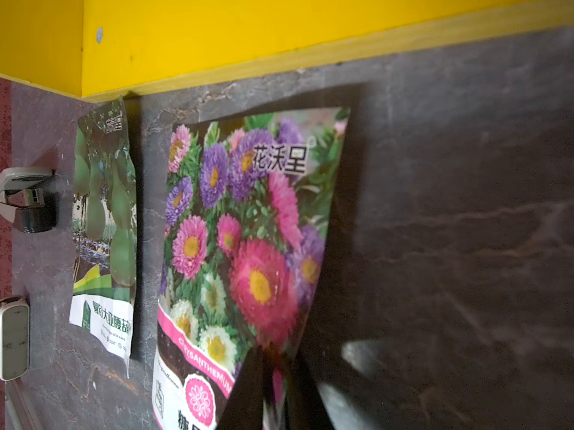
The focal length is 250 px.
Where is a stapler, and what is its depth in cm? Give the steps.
Position in the image: (29, 212)
Endpoints: (20, 167), (24, 232)
Span in the image = √((24 − 20)² + (232 − 167)²) = 65 px
Actual span ≈ 6.2 cm
Depth = focal length × actual span ÷ span in the image = 250 × 6.2 ÷ 65 = 23.8 cm
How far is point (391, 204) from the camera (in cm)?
8.1
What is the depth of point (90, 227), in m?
0.22
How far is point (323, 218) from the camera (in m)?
0.09
